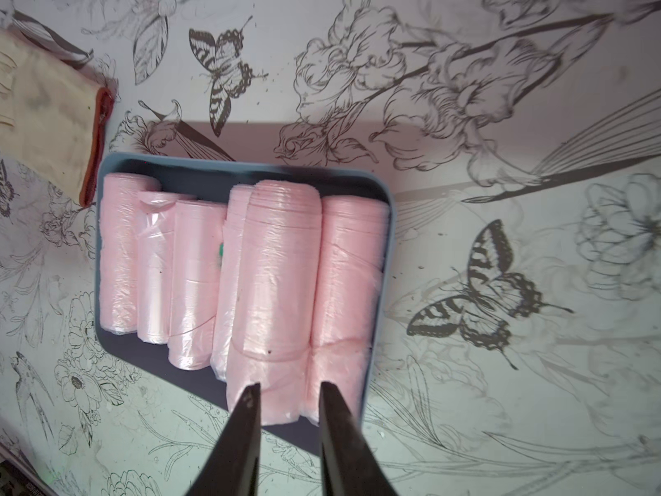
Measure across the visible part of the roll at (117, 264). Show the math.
Real span ≈ 13.9 cm
Edge pixels: (106, 330), (133, 174)
Span in the image = √((133 - 106)² + (330 - 174)²) = 158 px
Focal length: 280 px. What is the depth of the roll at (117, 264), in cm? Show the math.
Depth = focal length × real span / span in the image = 280 × 13.9 / 158 = 24.6 cm
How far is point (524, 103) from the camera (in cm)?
16.7
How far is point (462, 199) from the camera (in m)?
0.184
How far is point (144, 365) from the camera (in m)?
0.261
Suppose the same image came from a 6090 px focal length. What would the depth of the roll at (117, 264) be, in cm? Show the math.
Depth = focal length × real span / span in the image = 6090 × 13.9 / 158 = 535.8 cm
